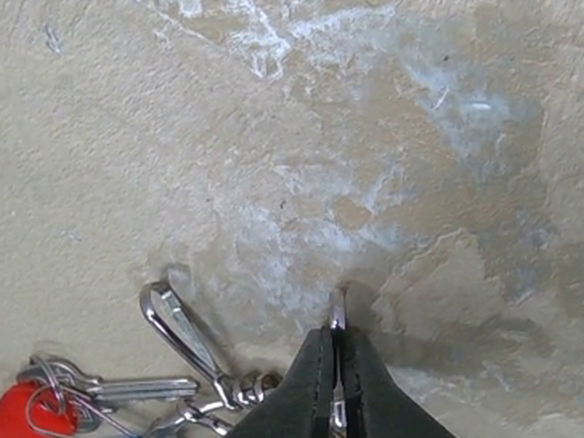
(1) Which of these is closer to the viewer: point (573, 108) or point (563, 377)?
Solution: point (573, 108)
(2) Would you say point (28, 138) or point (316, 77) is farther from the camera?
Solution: point (28, 138)
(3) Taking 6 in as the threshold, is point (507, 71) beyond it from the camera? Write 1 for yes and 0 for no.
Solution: 0
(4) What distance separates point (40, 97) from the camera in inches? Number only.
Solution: 5.7
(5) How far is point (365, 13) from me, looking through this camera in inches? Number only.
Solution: 4.7
